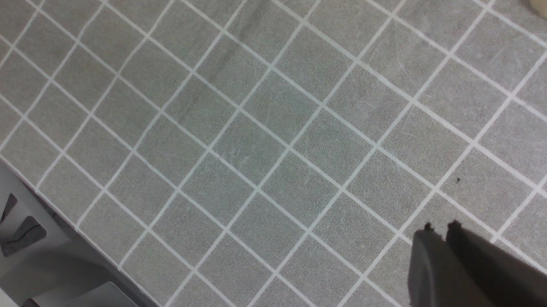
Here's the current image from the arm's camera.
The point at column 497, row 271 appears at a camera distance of 8.6 cm.
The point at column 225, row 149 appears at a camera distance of 30.9 cm.
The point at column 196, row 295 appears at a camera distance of 30.5 cm.
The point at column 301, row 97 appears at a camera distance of 30.0 cm.
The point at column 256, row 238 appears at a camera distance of 29.9 cm.
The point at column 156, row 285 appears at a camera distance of 31.3 cm.
